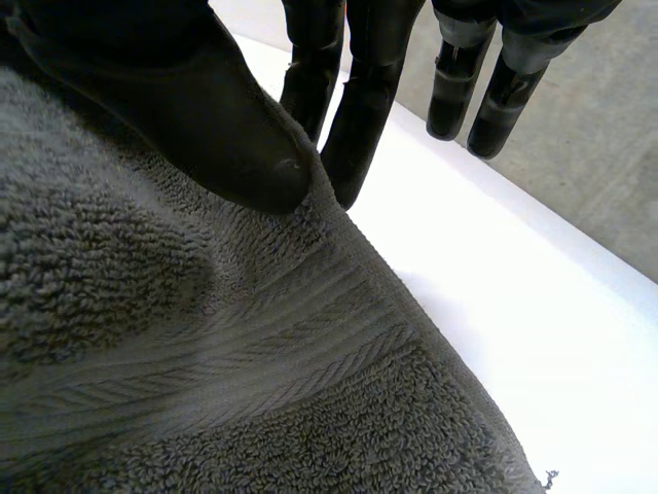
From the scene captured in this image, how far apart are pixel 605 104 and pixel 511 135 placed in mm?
128

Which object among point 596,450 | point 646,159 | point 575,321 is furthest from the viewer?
point 646,159

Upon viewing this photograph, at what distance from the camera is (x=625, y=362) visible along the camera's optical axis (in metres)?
0.292

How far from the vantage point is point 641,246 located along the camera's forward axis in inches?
19.83

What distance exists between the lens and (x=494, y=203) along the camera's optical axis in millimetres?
482

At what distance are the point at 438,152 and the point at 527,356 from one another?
390mm

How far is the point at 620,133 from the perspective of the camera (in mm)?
521

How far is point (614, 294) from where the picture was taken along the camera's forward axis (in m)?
0.390

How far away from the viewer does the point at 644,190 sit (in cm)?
50.2

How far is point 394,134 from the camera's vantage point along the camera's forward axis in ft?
1.876

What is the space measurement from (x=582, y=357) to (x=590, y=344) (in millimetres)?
26

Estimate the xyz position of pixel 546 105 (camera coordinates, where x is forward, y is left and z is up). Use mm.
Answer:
(592, -326, 204)

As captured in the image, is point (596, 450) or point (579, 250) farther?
point (579, 250)

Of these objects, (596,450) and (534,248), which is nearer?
(596,450)

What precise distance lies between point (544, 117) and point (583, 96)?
0.055m

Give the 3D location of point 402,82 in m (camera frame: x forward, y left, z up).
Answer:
(0.811, -0.155, 0.323)

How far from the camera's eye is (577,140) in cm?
56.0

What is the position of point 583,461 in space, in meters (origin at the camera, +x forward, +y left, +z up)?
(0.203, -0.131, -0.110)

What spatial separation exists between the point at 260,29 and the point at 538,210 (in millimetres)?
588

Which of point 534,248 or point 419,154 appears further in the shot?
point 419,154

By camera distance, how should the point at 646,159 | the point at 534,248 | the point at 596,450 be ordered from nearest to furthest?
the point at 596,450 < the point at 534,248 < the point at 646,159

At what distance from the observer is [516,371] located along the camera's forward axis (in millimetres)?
234

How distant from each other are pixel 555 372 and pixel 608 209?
388 millimetres
